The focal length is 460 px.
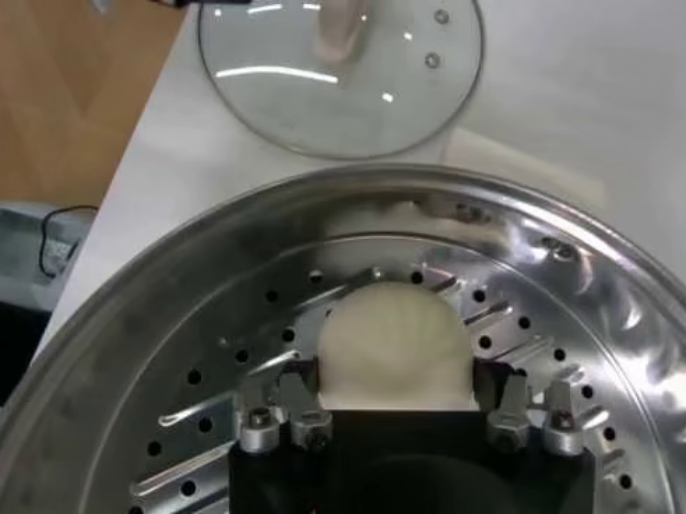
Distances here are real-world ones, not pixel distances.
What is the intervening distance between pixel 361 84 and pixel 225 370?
0.308 metres

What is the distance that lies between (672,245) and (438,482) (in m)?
0.409

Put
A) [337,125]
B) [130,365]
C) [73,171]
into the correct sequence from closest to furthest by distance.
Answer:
[130,365] → [337,125] → [73,171]

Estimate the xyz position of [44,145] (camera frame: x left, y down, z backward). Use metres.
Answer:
(0.776, -0.289, -1.239)

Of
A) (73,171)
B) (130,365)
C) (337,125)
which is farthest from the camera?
(73,171)

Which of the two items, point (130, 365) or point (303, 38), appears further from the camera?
point (303, 38)

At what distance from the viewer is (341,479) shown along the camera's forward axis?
13.0 cm

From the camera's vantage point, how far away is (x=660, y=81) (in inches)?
17.93

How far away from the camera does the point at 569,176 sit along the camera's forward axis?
1.391ft

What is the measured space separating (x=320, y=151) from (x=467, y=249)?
23.0 centimetres

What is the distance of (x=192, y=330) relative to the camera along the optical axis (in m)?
0.254

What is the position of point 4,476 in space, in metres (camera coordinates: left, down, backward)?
(0.114, 0.074, -0.161)

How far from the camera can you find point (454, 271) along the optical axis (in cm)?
23.2

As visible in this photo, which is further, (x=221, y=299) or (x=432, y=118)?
(x=432, y=118)

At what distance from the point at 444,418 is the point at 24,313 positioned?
0.898 m

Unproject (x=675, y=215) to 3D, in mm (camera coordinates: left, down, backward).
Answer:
(-321, -40, -417)

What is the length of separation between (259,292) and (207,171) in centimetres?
20.5

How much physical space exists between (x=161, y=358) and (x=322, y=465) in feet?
0.443

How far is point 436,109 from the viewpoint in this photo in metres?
0.437

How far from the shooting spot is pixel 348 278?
26.1 centimetres

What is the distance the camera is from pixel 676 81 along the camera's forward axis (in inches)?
17.96

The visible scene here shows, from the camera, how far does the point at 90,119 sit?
125.7cm
